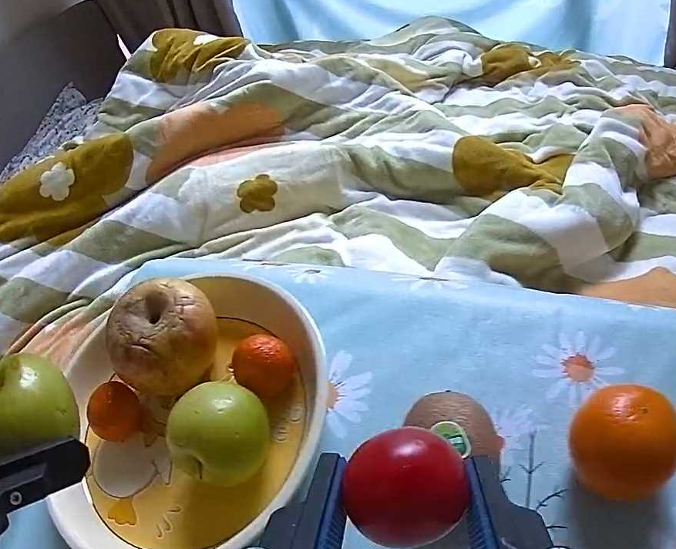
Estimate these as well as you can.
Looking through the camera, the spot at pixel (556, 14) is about 113.1 cm away.
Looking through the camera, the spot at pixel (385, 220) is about 63.7 cm away.
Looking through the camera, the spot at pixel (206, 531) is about 21.9 cm away.
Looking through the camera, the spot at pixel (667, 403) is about 17.4 cm away.
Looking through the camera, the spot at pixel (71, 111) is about 118.0 cm away.
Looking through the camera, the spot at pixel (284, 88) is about 82.4 cm away.
